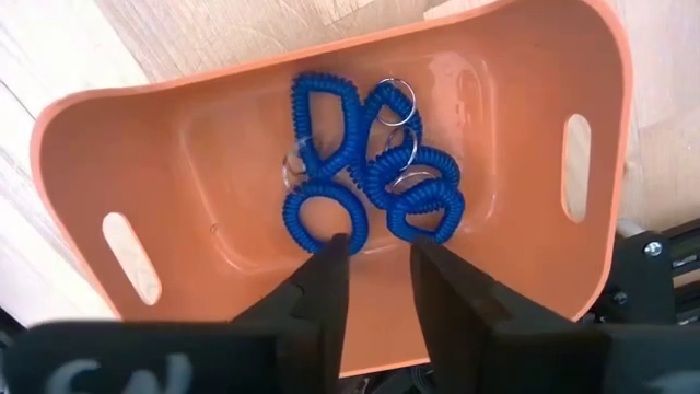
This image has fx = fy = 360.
### sideways offset the blue spring keychain at (433, 195) vs gripper
In centimetres, please. A rough figure will do. Say it as you would aloud.
three centimetres to the right

### Advance the TCP 10 centimetres along its approach direction: would it remain short of the blue spring keychain at (433, 195)?
no

